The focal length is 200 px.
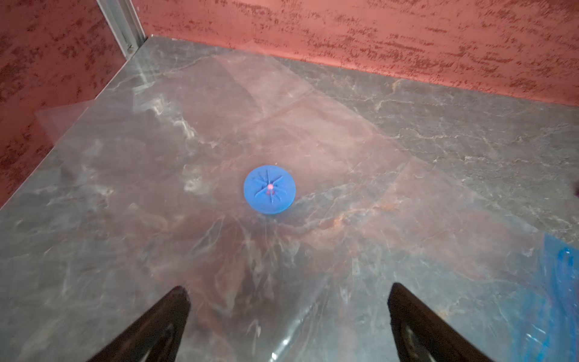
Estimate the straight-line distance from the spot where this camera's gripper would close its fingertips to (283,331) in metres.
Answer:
0.084

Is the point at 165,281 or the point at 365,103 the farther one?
the point at 365,103

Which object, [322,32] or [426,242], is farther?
[322,32]

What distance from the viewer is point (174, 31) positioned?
0.359 metres

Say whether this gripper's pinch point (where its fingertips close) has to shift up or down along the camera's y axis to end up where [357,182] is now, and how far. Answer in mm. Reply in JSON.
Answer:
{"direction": "up", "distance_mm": 47}

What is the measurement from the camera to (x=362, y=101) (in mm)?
318

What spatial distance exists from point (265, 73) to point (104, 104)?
218 millimetres

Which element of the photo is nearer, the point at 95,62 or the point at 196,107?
the point at 196,107

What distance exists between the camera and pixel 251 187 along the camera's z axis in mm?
206

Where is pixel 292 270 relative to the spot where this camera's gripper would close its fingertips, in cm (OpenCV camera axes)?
(0.4, 2.5, 8.3)

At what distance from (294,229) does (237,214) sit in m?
0.058

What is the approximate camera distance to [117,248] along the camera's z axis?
6.71 inches

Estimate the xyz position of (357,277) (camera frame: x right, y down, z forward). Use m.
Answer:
(0.063, 0.083, 0.183)

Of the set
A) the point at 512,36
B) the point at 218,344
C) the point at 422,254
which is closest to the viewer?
the point at 218,344

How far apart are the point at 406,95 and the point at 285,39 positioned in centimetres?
22.7

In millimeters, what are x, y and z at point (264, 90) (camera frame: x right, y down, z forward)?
(-35, -124, 302)

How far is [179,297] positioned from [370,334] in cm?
15.1

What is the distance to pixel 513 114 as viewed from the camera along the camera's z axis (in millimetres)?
352

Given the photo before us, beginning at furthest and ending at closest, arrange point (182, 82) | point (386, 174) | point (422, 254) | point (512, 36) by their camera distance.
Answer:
point (512, 36) > point (182, 82) > point (386, 174) > point (422, 254)

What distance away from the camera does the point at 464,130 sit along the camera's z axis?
1.024ft

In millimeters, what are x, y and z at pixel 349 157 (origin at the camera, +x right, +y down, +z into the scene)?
(77, -25, 255)

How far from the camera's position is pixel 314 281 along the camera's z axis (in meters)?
0.177

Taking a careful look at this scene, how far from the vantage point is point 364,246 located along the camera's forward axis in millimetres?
198

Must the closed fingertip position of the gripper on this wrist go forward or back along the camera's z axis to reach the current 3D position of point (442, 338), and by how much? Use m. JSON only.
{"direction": "back", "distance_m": 0.031}

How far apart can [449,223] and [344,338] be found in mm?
165

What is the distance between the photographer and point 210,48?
341 mm

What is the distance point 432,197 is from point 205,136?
279mm
